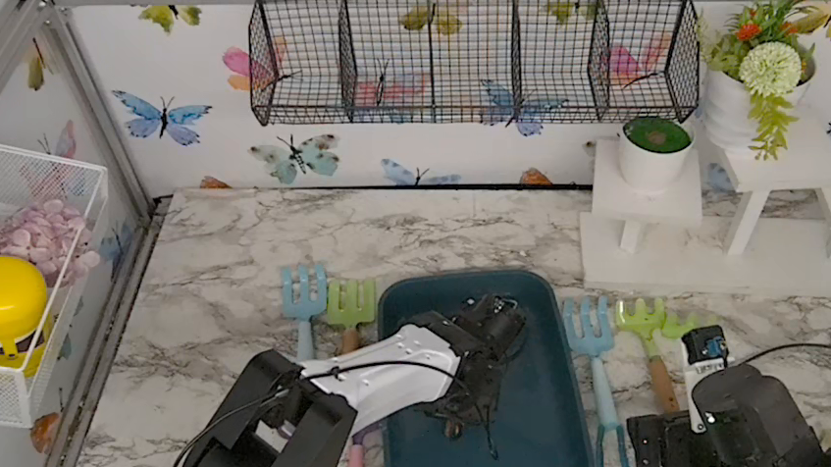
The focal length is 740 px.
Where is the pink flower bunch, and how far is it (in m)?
(54, 236), 0.705 m
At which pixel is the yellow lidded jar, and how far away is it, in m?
(1, 300), 0.638 m
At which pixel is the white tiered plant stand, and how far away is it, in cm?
(797, 219), 122.1 cm
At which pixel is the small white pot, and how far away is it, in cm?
(652, 153), 96.3 cm
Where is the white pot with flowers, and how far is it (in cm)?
(759, 56), 83.6 cm
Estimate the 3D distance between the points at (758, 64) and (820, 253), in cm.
42.7
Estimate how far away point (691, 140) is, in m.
0.98
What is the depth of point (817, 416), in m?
0.98
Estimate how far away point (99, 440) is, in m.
0.97
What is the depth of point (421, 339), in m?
0.69
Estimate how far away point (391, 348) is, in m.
0.66
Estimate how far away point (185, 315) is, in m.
1.10
